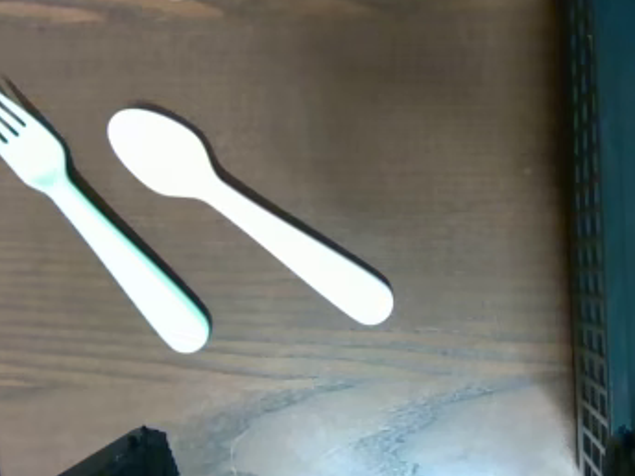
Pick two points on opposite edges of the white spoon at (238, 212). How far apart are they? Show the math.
Actual size ~ 16.4 cm
Edges: (115, 116), (378, 322)
Size in the image = sqrt((378 - 115)**2 + (322 - 116)**2) = 334 px
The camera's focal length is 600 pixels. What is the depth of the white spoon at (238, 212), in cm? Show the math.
Distance = focal length * actual size / size in the image = 600 * 16.4 / 334 = 29.5 cm
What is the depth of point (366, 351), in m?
0.29
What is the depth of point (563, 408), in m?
0.29
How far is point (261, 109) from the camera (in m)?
0.30
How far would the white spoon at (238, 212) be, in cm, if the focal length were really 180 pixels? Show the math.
Distance = focal length * actual size / size in the image = 180 * 16.4 / 334 = 8.8 cm
